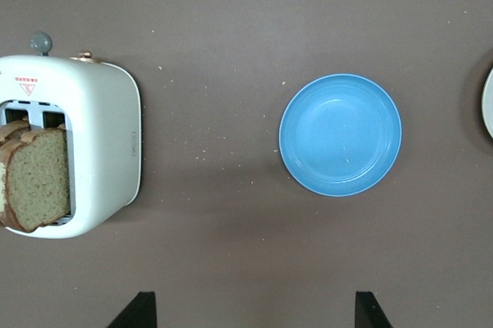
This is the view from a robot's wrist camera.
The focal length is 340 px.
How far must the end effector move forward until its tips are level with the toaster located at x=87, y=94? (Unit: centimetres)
Around 23.8 cm forward.
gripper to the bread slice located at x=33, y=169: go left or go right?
That's left.
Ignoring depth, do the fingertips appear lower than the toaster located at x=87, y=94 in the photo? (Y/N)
Y.
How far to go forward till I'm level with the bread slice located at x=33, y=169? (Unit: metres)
About 0.201 m along the axis.
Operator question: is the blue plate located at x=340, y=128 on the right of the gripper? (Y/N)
Y.
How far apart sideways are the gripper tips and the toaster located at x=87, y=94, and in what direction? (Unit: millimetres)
Roughly 213 mm to the left for the toaster located at x=87, y=94.
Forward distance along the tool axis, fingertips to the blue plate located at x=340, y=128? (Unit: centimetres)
40.3 cm along the approach axis.
